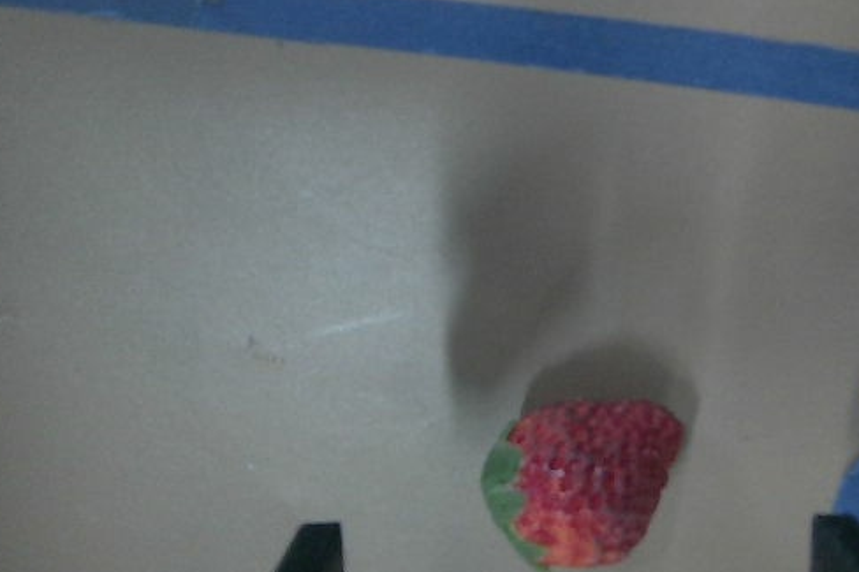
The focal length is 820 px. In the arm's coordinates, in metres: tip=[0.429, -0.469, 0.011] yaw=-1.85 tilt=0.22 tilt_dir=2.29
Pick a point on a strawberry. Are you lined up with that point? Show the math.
Strawberry: at (576, 474)
Spot straight below the gripper: (573, 543)
Offset right in the picture ≈ 0.001 m
Offset up in the picture ≈ 0.020 m
Picture right, in the arm's axes = (cos(yaw), sin(yaw)) = (cos(-1.85), sin(-1.85)) = (-0.276, -0.961)
Picture up, in the arm's axes = (-sin(yaw), cos(yaw)) = (0.961, -0.276)
Move = offset right × picture right + offset up × picture up = 0.001 × (-0.276, -0.961) + 0.020 × (0.961, -0.276) = (0.019, -0.006) m
Target = tip + move = (0.429, -0.469) + (0.019, -0.006) = (0.448, -0.475) m
Length of the move = √(0.019² + (-0.006)²) = 0.01992 m
Lined up (within 0.02 m)? 0.01992 < 0.02, so yes
